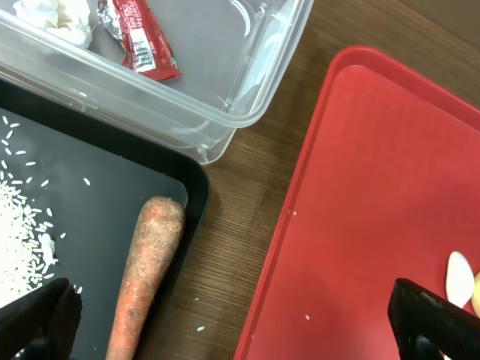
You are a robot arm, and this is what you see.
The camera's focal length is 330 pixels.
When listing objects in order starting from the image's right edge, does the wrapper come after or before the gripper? after
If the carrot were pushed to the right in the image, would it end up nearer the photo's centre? yes
